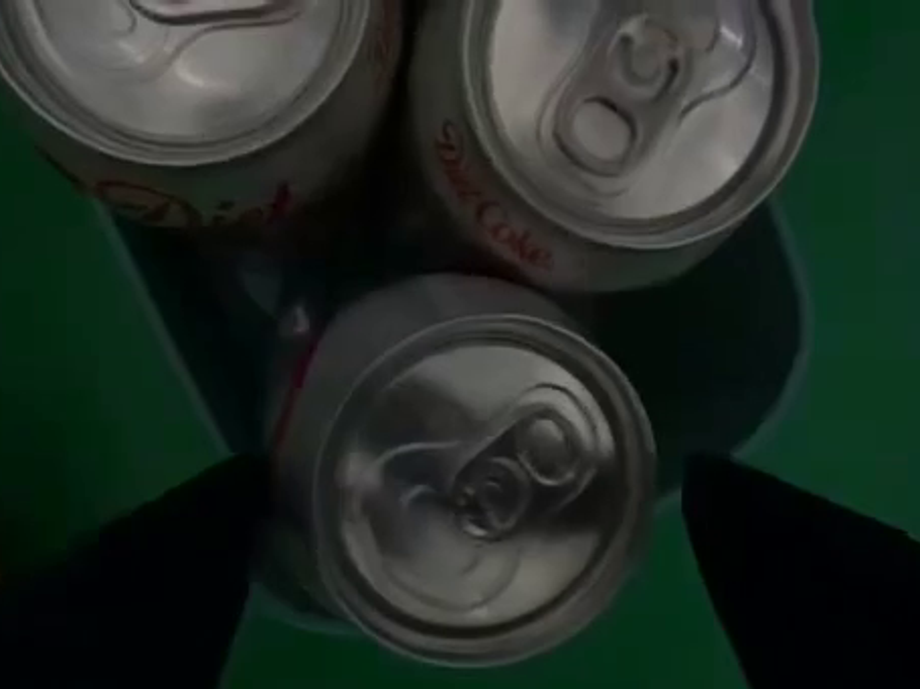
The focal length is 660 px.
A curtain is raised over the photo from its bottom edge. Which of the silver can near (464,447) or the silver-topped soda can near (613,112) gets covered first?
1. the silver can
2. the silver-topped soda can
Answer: 1
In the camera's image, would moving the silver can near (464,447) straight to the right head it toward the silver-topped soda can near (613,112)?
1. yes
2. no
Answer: 1
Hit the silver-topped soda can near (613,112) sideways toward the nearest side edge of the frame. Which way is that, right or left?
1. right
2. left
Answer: 1
